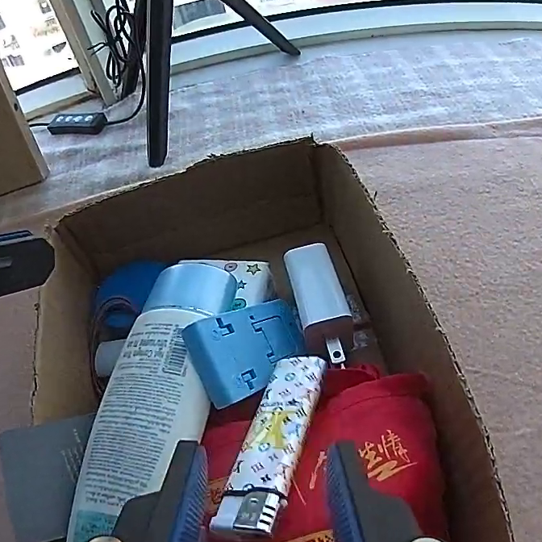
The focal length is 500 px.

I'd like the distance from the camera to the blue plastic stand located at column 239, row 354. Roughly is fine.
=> Approximately 20 cm.
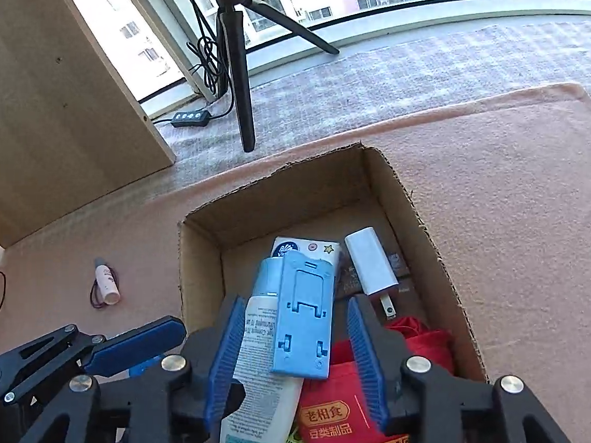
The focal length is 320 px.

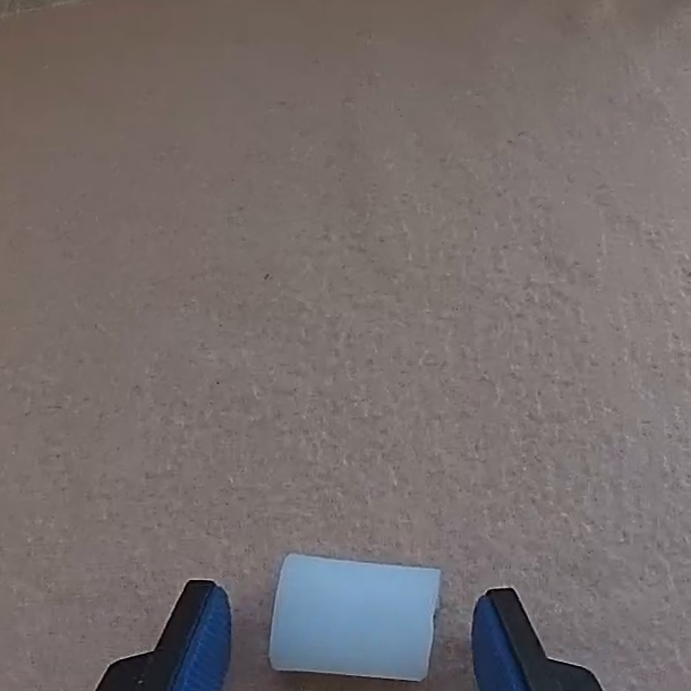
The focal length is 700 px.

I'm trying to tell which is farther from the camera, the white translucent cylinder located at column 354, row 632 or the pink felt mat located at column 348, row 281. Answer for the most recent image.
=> The pink felt mat is further.
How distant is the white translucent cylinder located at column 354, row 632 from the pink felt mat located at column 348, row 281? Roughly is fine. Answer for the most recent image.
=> Just about 8 cm.
